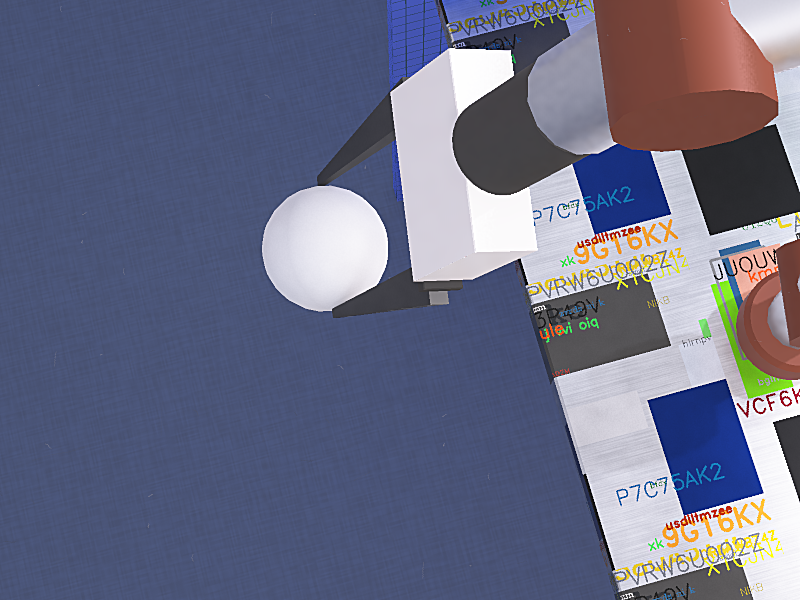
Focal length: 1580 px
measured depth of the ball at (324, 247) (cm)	81
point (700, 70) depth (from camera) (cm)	51
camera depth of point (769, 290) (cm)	112
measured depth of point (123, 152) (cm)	206
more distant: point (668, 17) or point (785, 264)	point (785, 264)
